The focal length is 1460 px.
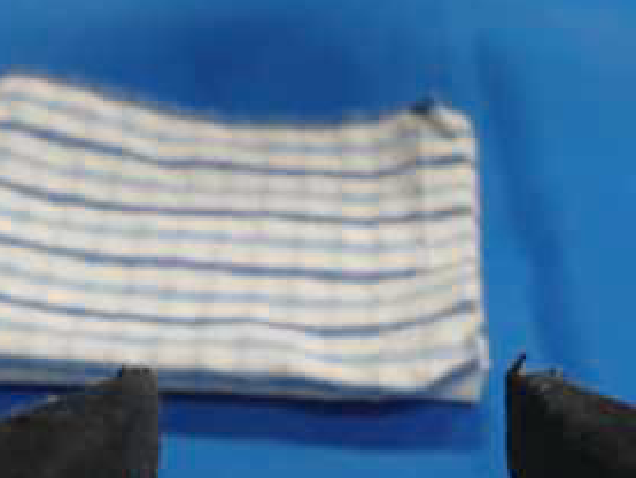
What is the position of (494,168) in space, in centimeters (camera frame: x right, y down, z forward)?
(6.5, -2.6, 54.5)

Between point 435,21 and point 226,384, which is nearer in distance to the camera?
point 226,384

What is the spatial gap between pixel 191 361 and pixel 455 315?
84 millimetres

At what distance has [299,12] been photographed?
2.020 feet

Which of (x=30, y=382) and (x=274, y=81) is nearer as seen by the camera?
(x=30, y=382)

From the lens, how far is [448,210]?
1.660 feet

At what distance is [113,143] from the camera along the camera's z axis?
21.08 inches

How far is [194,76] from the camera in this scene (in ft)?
1.908

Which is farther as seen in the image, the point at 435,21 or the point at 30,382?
the point at 435,21

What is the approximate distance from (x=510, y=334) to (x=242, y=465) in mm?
103

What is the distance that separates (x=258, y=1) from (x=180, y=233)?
0.155 meters

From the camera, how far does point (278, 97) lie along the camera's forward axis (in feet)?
1.879

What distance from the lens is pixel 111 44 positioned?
1.951 feet

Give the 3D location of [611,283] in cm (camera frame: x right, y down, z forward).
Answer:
(10.0, 1.5, 50.0)

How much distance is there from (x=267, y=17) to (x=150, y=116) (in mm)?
88

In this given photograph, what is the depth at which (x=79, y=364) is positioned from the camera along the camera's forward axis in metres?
0.454

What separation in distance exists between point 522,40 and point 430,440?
22.0cm

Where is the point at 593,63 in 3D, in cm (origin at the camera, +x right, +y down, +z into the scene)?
(11.1, -7.0, 59.7)

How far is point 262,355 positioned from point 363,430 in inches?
1.54

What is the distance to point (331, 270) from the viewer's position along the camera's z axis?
49.1 cm

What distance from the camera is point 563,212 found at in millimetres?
527
